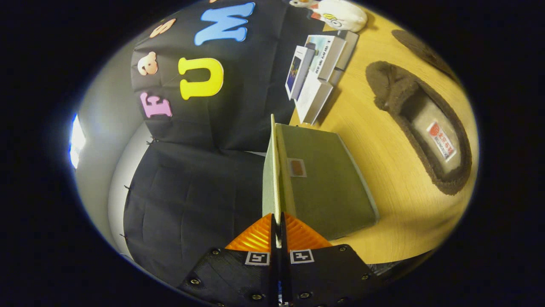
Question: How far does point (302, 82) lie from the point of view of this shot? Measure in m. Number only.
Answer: 0.403

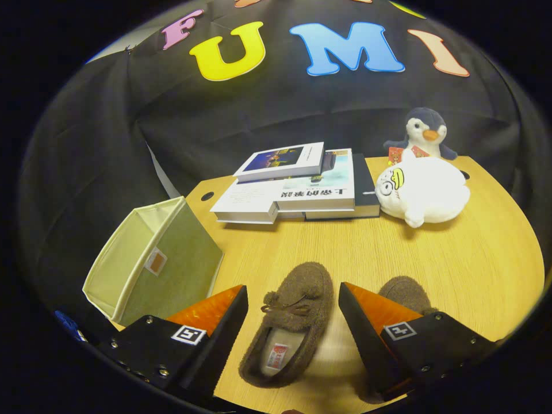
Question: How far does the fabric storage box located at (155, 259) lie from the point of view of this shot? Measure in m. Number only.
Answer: 0.224

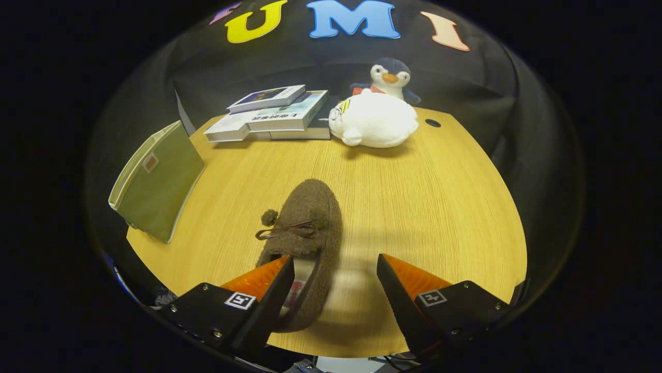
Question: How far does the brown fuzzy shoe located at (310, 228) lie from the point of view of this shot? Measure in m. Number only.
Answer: 0.184

